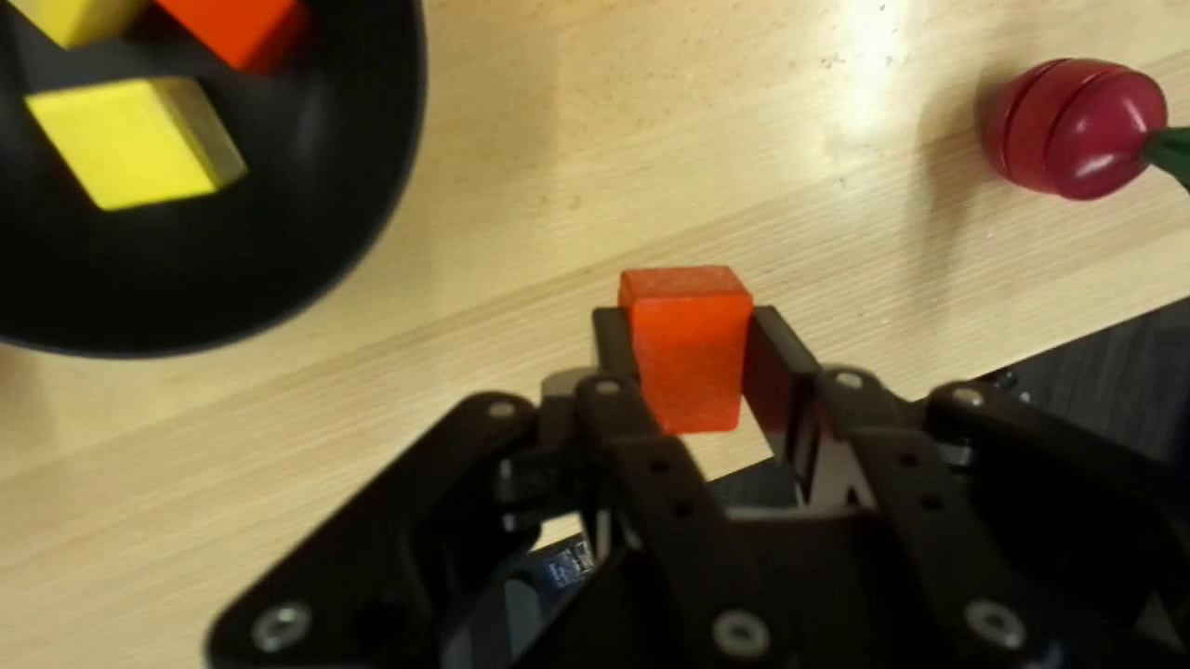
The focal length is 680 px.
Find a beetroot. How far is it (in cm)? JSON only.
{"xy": [1078, 128], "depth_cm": 25.3}
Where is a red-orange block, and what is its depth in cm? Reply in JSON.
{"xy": [692, 372], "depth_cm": 16.2}
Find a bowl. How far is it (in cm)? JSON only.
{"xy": [316, 231], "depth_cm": 24.0}
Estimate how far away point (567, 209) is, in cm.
28.8
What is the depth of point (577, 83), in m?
0.27
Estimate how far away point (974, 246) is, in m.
0.32
